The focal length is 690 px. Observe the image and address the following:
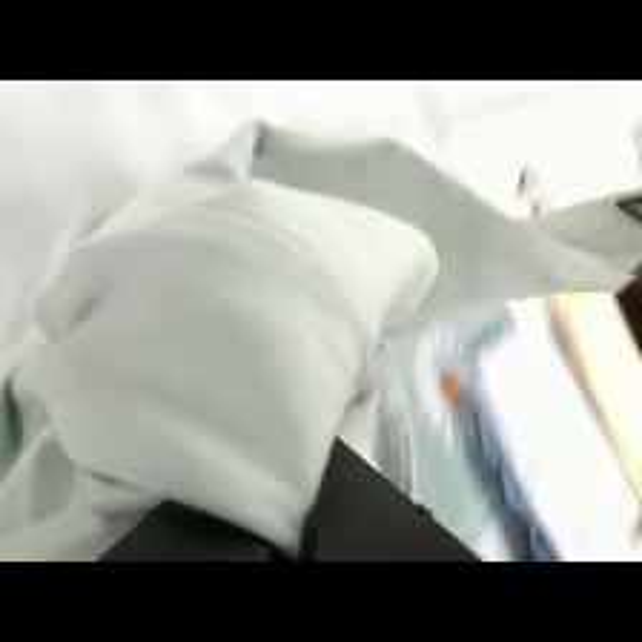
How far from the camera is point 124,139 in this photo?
1.651 feet

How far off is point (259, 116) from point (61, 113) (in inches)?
6.92

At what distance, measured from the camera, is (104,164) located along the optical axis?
49.0 centimetres

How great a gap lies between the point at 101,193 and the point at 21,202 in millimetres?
55

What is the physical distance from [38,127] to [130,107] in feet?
0.25

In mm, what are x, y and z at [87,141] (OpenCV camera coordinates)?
(-148, -134, 482)

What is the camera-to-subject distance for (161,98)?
53.0 centimetres

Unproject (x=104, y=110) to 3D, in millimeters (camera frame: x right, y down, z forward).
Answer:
(-140, -160, 494)

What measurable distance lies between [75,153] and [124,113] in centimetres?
5.5

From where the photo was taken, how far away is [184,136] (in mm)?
542

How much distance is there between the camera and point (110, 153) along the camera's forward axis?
1.621 ft

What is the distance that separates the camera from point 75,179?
473 mm

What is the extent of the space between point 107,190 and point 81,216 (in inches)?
1.19

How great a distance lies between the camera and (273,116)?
593 millimetres

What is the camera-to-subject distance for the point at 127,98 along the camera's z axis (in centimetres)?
50.9

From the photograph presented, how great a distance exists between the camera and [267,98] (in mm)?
599

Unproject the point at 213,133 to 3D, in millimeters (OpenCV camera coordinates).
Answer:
(-69, -160, 553)

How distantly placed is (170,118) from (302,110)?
13.3cm
